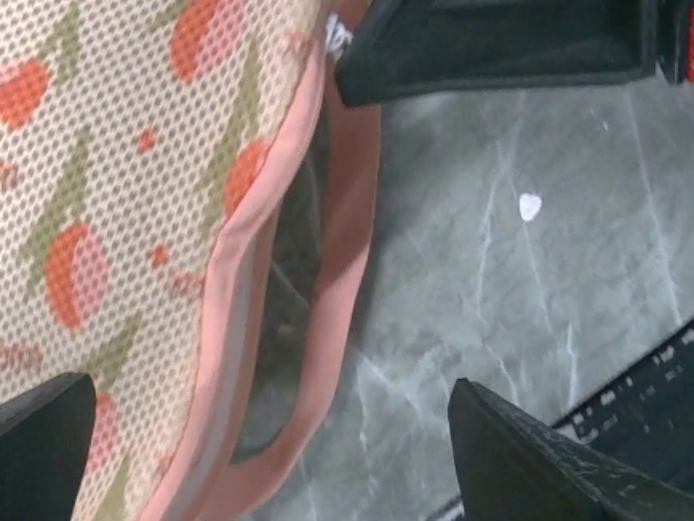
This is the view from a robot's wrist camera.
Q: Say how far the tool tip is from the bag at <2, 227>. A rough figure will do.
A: 0.10 m
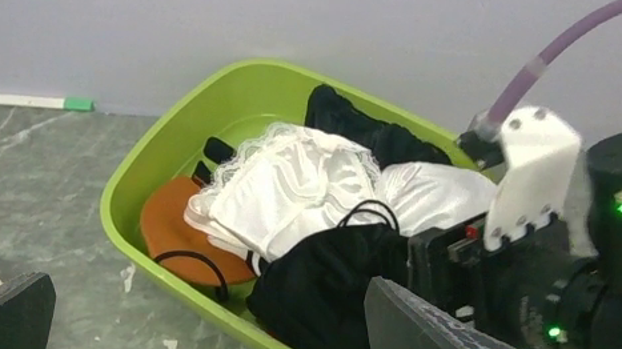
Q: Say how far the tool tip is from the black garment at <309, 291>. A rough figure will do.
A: 0.29 m
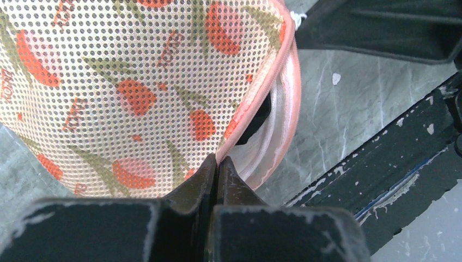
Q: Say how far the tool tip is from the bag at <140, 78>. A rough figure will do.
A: 0.07 m
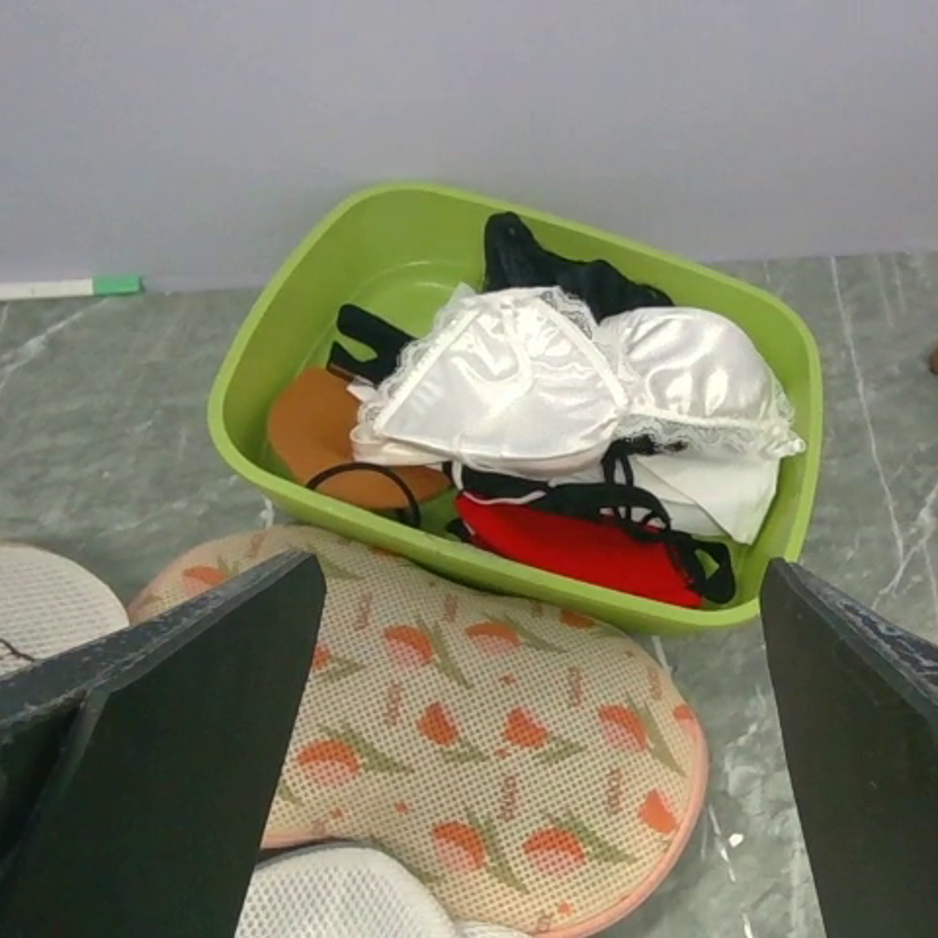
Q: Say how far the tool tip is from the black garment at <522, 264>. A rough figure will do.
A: 0.44 m
